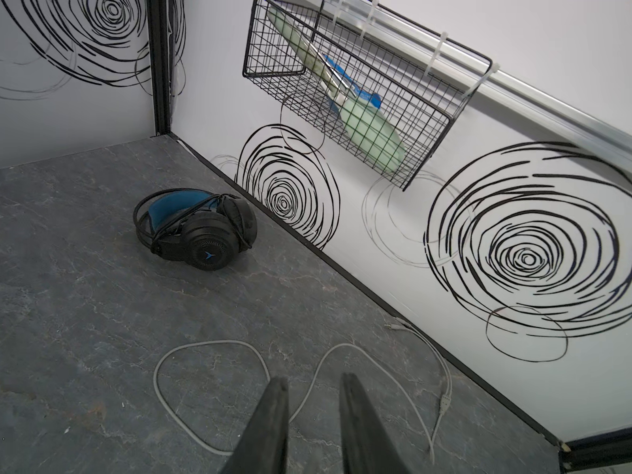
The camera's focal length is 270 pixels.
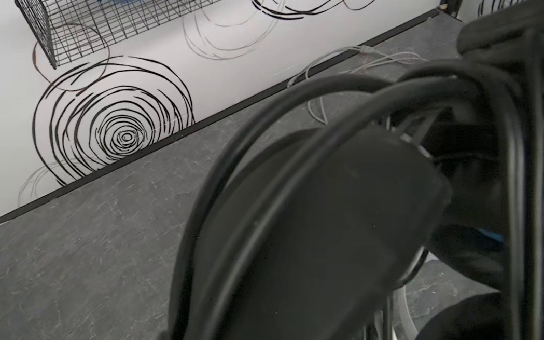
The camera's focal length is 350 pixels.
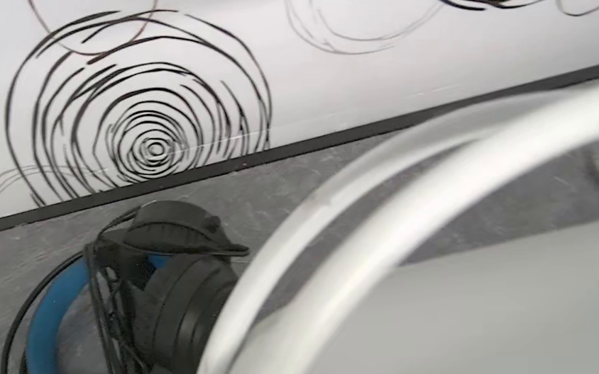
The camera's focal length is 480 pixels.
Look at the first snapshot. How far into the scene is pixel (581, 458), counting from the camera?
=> 503 millimetres
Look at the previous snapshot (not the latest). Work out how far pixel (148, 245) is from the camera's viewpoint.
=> 541 millimetres
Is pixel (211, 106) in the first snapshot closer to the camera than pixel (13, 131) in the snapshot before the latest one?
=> no
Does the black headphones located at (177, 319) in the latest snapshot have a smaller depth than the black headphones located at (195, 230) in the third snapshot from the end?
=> yes
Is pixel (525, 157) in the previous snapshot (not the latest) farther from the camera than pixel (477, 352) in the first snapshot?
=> no
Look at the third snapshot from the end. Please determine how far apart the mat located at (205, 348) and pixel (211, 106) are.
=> 562 millimetres
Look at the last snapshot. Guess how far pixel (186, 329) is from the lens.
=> 347 millimetres
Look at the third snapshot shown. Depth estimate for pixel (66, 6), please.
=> 426 millimetres
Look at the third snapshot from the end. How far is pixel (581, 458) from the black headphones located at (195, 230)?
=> 804 millimetres
